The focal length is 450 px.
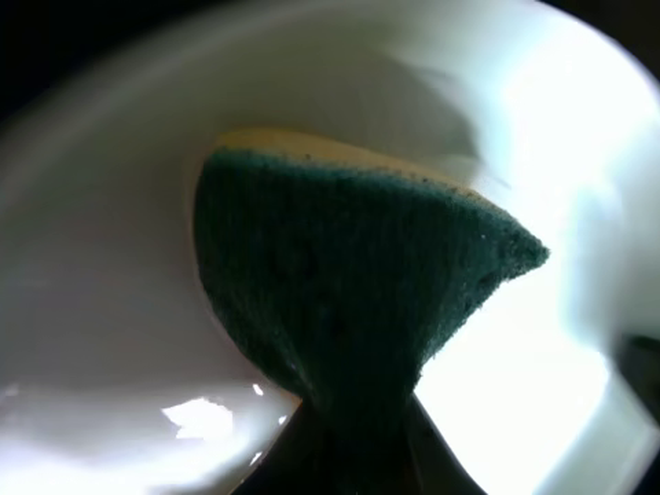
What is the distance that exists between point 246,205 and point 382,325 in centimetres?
3.4

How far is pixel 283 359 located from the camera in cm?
8.9

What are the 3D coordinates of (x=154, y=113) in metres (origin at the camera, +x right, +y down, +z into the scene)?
(-0.031, -0.024, 0.083)

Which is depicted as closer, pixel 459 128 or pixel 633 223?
pixel 459 128

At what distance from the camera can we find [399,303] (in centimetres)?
7.7

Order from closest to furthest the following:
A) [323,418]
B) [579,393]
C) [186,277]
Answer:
[323,418] → [186,277] → [579,393]

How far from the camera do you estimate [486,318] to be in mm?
121

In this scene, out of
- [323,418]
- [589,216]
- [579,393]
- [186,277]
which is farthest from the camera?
[579,393]

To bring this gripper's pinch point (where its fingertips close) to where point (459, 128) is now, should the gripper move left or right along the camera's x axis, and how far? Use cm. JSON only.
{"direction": "right", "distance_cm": 2.4}

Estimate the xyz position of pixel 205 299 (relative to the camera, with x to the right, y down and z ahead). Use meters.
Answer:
(-0.026, 0.011, 0.097)

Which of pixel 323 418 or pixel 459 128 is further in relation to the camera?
pixel 459 128

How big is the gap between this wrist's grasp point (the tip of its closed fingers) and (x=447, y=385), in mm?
43

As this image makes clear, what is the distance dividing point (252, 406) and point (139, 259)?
42 mm

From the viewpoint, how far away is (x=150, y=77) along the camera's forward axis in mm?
79

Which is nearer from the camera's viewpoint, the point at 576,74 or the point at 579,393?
the point at 576,74

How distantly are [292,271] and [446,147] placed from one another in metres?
0.049

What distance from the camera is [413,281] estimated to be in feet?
0.251

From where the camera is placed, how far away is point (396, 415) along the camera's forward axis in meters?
0.078

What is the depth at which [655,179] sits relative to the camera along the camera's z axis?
130 millimetres

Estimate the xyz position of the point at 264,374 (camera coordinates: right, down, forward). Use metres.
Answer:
(-0.015, 0.029, 0.104)

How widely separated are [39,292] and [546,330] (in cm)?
13.1

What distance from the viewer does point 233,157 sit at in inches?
3.36

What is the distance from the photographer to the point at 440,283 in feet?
0.258

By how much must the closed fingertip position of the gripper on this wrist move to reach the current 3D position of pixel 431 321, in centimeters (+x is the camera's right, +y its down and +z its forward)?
(1.2, -2.1, -1.7)

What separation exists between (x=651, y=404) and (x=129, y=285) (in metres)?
0.142

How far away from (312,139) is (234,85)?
18 millimetres

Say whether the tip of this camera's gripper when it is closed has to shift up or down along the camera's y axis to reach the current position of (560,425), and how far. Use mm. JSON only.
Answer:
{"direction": "down", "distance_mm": 29}
